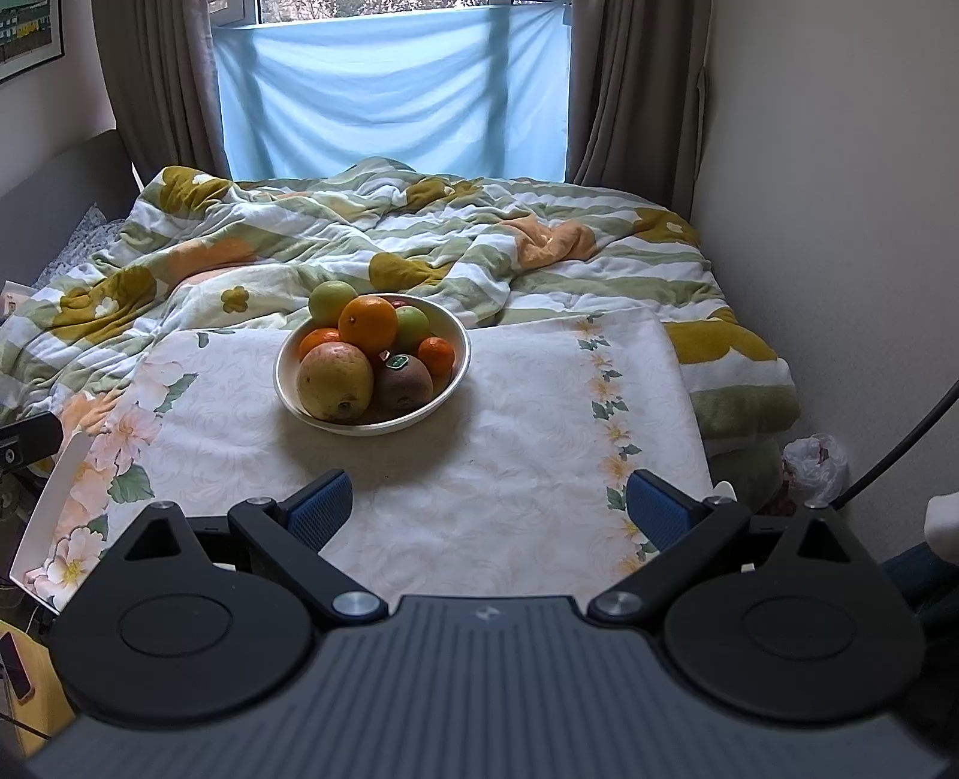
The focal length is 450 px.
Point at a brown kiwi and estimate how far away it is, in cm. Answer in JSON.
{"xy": [403, 384], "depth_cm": 37.5}
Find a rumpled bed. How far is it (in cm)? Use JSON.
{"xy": [420, 240], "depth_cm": 100.6}
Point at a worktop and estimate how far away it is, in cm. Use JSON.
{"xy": [510, 408], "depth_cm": 41.2}
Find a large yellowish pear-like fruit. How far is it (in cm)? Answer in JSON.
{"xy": [334, 381], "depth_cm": 34.1}
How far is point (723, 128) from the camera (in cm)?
99.0
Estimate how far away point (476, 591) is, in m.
0.286
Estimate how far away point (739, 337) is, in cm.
60.9
